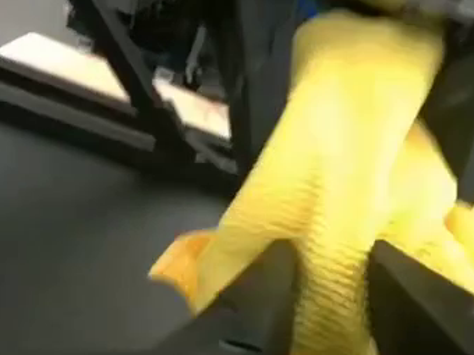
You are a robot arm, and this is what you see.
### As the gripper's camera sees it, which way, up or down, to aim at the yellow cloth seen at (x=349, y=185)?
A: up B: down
A

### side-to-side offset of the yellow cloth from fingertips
0.4 cm to the right

